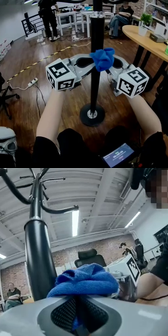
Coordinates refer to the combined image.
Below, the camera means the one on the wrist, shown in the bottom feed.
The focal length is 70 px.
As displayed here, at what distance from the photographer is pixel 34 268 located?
93 millimetres

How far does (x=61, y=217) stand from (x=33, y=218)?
2615mm

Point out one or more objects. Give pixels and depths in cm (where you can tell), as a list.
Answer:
- cloth [84,279]
- hooks [35,180]
- pole [39,257]: 10.1 cm

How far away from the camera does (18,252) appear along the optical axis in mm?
2444

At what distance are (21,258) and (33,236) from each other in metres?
4.069

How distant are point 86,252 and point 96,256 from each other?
19.0cm

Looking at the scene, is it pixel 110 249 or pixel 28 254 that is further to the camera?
pixel 110 249

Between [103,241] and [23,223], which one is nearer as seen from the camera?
[23,223]

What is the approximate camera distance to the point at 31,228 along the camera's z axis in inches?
4.46

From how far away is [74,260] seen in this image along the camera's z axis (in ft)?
10.694

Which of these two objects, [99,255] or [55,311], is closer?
[55,311]

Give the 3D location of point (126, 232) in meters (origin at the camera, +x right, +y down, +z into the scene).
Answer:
(2.848, -1.350, 4.335)

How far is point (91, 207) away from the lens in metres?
2.453

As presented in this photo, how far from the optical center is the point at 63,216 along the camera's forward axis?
7.745 feet

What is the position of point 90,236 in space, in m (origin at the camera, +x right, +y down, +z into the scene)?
(0.338, -0.785, 3.582)

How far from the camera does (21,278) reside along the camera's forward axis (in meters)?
2.409

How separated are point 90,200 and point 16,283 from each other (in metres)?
4.739

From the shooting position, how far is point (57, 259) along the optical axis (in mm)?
3114
